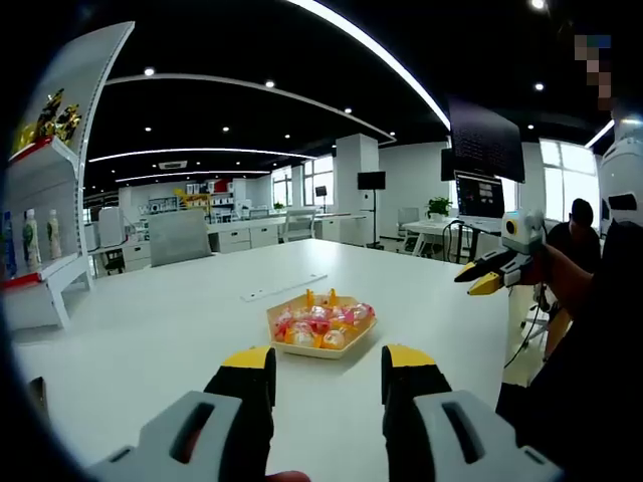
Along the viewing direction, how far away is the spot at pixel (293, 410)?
Around 0.20m.
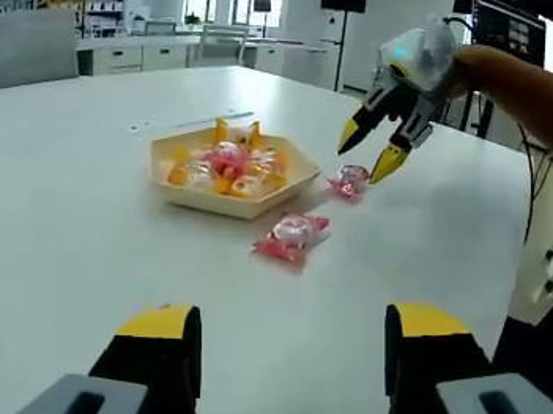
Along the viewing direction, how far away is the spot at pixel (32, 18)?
Around 0.97m.
